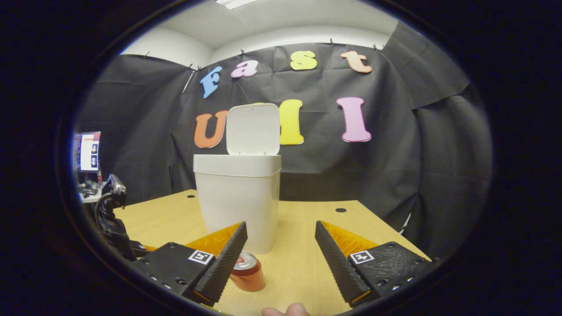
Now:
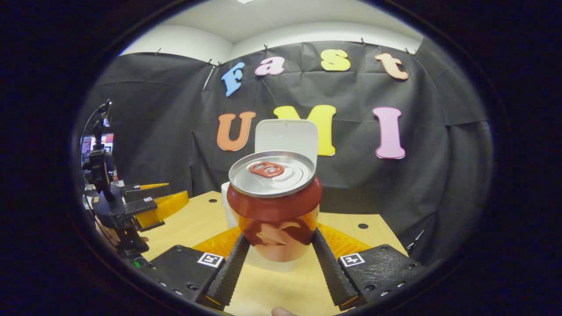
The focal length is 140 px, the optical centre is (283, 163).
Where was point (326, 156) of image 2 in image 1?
[295, 145]
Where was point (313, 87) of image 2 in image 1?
[283, 85]
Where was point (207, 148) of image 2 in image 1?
[185, 148]
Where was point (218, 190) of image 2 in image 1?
[195, 186]
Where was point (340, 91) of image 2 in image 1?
[307, 87]
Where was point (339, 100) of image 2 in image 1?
[305, 95]
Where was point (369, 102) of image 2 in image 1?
[334, 94]
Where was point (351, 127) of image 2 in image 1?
[318, 117]
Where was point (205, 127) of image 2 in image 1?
[184, 128]
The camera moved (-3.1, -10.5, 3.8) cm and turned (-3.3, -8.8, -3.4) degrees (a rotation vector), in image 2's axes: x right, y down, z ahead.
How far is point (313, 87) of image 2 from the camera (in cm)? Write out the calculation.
Match in image 1: (283, 85)
Lens distortion: too large to triangulate
Estimated depth ≈ 67.8 cm
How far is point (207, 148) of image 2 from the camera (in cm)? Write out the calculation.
Match in image 1: (185, 148)
Lens distortion: too large to triangulate
Estimated depth ≈ 94.0 cm
